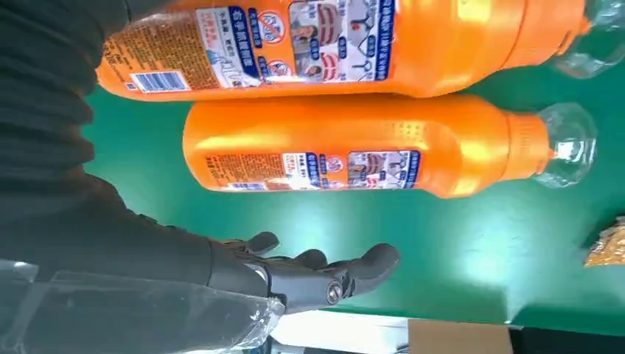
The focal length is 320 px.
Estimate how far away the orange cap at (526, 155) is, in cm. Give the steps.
Actual span: about 4.5 cm
Endpoints: (525, 177), (530, 115)
Span in the image = sqrt((530 - 525)^2 + (177 - 115)^2) = 62 px
Distance = focal length * actual span / span in the image = 320 * 4.5 / 62 = 23.2 cm
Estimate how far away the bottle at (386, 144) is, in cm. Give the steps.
Actual span: about 29.2 cm
Endpoints: (183, 141), (594, 149)
Span in the image = sqrt((594 - 183)^2 + (149 - 141)^2) = 411 px
Distance = focal length * actual span / span in the image = 320 * 29.2 / 411 = 22.7 cm
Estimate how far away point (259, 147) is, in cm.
23.1
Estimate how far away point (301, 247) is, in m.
0.494
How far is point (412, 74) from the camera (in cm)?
17.4
